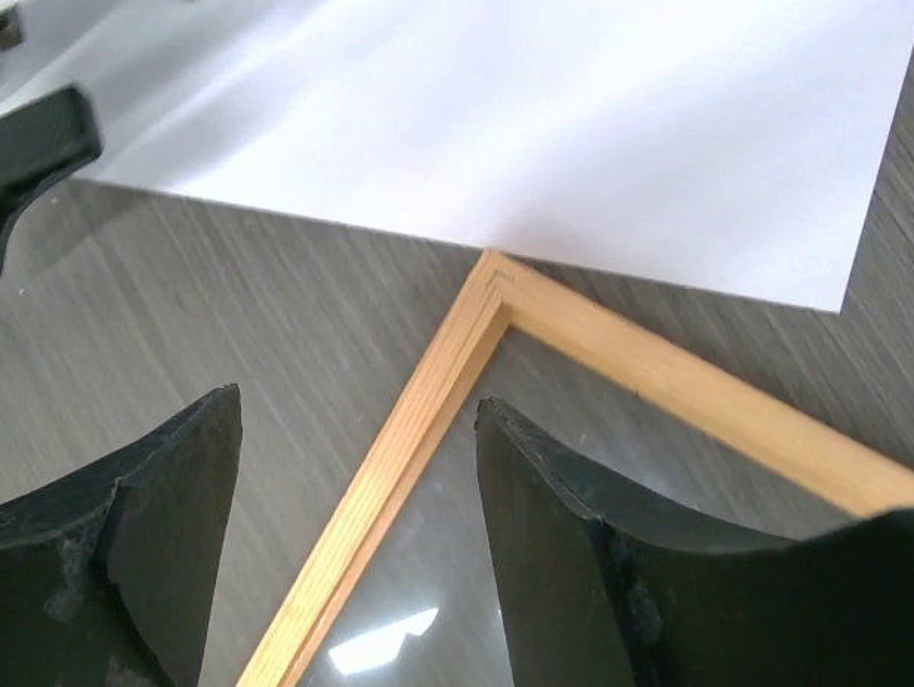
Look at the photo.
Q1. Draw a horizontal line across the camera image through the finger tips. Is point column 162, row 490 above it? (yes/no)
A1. no

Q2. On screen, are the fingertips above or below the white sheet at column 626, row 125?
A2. below

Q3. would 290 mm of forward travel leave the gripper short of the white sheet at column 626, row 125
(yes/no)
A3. no

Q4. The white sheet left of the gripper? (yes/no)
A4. no

